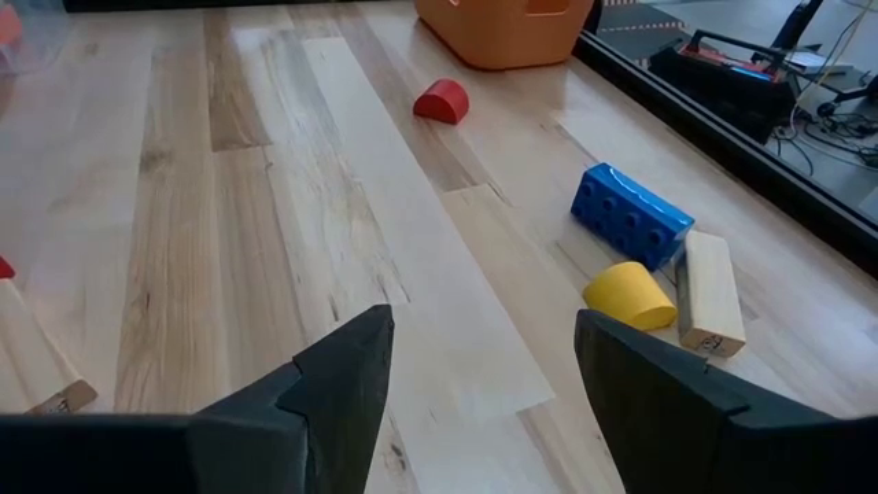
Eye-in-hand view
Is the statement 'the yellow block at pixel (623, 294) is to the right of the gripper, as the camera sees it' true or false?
True.

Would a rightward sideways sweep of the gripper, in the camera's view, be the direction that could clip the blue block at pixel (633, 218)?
Yes.

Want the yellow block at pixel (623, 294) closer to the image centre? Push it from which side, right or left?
Right.

